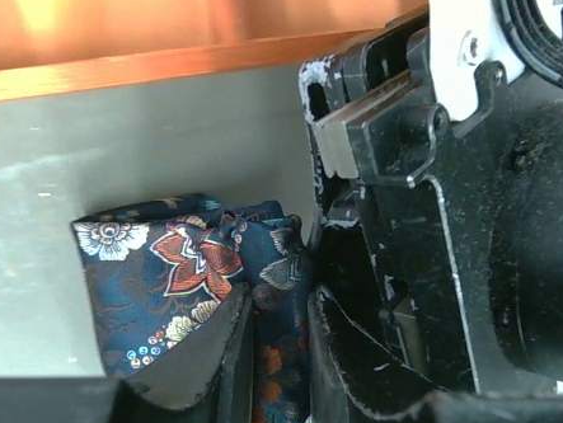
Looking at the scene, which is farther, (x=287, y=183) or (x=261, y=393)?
(x=287, y=183)

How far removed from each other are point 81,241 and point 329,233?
3.31 inches

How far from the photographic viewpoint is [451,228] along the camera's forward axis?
76 mm

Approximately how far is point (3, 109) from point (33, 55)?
21 mm

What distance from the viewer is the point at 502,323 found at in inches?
3.37

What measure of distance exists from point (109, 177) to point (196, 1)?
2.62 inches

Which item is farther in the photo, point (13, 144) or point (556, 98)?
point (13, 144)

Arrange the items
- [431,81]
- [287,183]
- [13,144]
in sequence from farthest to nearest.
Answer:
1. [287,183]
2. [13,144]
3. [431,81]

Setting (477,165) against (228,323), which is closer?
(477,165)

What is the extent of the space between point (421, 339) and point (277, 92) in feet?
0.375

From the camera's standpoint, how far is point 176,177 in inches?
7.13

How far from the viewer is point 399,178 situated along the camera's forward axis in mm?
72

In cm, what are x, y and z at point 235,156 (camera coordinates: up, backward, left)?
(2.0, -18.5, 1.7)

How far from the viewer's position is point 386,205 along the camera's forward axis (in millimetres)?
83

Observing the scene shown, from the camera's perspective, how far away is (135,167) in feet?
0.580

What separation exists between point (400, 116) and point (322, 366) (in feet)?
0.143

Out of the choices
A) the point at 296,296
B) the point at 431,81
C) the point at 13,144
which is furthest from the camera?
the point at 13,144

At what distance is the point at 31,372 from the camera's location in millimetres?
184

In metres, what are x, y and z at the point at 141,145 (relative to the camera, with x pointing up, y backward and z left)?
(0.023, -0.176, 0.049)

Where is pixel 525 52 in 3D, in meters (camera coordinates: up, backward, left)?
(0.026, -0.083, -0.040)

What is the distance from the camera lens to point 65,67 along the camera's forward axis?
0.121 m

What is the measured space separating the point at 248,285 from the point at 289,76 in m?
0.085

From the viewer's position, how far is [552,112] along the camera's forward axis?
88 mm
